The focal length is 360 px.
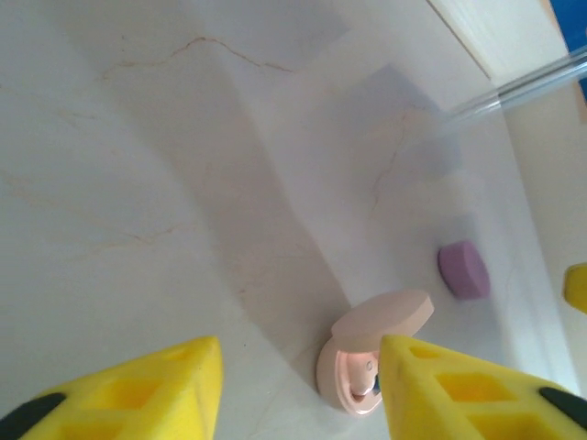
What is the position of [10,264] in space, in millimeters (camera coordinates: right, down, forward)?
(-83, 13, 105)

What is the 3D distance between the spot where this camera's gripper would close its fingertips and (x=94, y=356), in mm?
69

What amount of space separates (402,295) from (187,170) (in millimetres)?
114

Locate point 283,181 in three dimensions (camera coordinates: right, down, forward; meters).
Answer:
(-0.006, -0.021, 0.201)

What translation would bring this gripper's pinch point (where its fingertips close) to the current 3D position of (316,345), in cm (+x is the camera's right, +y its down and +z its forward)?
(1.0, 3.0, 9.2)

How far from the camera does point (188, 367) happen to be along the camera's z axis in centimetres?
7.3

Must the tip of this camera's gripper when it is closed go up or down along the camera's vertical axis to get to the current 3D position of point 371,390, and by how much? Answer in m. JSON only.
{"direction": "down", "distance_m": 0.050}

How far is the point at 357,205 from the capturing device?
24.8 cm

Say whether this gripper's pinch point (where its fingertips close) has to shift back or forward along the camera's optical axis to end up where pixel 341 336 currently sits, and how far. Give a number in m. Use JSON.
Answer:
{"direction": "forward", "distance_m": 0.064}

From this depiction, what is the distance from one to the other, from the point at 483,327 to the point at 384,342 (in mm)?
326

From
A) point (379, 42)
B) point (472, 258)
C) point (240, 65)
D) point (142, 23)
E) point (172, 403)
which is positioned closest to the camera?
point (172, 403)

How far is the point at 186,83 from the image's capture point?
6.67 inches

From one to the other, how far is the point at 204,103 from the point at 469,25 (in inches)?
24.28

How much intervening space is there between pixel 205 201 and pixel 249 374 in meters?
0.077

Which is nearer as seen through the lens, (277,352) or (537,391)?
(537,391)

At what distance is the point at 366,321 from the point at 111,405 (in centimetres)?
11.3

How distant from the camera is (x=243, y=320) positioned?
15.8 cm

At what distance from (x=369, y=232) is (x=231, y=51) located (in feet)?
0.469

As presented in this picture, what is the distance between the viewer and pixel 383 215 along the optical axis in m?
0.270

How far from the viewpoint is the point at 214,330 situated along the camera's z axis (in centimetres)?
14.7

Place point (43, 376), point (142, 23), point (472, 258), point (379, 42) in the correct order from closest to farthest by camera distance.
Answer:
1. point (43, 376)
2. point (142, 23)
3. point (472, 258)
4. point (379, 42)

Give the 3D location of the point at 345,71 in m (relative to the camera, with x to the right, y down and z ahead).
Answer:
(0.041, -0.118, 0.287)

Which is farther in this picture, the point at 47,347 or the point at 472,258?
the point at 472,258

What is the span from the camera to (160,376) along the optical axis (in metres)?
0.070

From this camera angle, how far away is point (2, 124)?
0.112 meters

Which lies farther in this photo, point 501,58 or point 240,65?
point 501,58

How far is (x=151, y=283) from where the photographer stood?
0.134m
